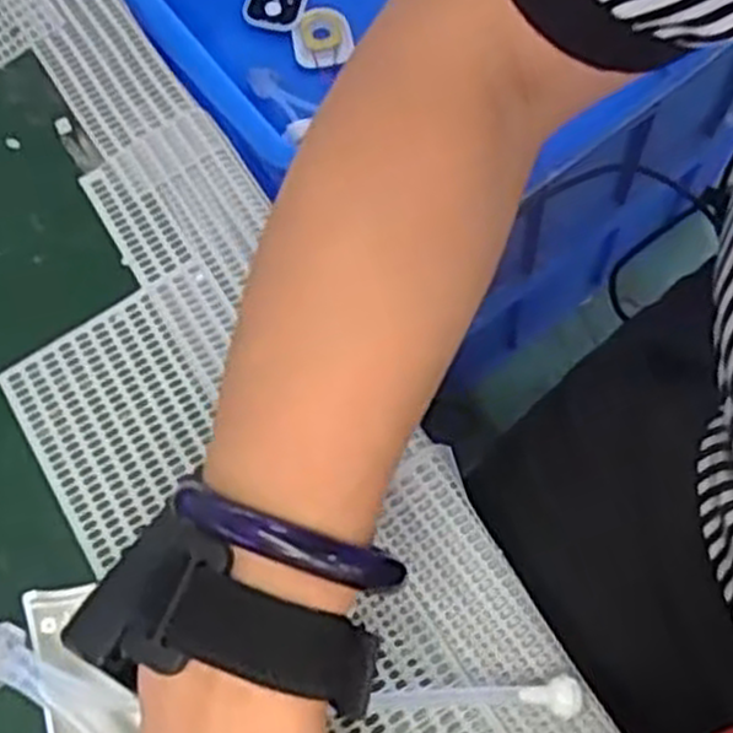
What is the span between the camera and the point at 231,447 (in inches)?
10.77

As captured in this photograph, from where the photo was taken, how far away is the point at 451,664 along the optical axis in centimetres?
36.0

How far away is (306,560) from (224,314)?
0.173 metres

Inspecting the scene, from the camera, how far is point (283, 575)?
258 mm

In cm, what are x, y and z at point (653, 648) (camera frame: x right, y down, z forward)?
(14.7, 14.1, 50.2)

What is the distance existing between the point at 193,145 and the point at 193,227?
0.041 meters

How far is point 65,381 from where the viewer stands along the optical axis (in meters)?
0.409

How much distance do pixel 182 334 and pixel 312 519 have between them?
169 mm

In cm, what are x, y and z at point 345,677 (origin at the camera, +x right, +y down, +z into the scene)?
(-0.5, 8.0, 26.4)

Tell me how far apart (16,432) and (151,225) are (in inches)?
4.06

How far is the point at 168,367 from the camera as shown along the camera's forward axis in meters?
0.406

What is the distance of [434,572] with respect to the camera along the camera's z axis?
14.63 inches

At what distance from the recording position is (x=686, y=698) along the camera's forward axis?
50.8 cm

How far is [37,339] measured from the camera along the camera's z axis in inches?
16.37

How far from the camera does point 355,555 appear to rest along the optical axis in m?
0.265

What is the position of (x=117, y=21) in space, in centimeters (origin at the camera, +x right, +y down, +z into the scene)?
(-12.5, -17.4, 46.9)
